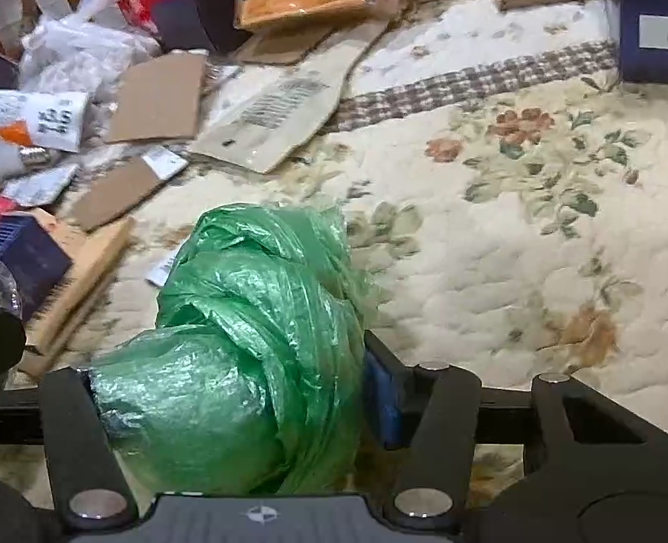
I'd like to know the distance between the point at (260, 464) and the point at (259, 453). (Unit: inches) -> The distance is about 0.1 in.
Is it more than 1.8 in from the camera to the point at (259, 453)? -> Yes
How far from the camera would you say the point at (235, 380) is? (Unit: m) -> Approximately 0.102 m.
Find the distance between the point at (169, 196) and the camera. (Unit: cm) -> 27.8 cm or so.
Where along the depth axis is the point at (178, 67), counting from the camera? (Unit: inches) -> It's about 13.5 in away.
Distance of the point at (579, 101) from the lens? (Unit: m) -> About 0.225 m from the camera.
